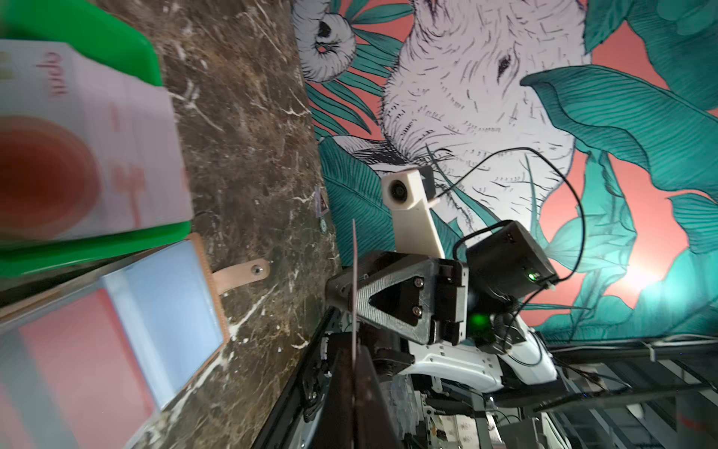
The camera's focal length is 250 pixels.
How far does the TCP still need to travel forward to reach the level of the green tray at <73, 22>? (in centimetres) 11.1 centimetres
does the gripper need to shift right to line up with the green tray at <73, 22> no
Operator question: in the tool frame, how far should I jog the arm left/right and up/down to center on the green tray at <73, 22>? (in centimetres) 15.7 centimetres left and 11.6 centimetres up
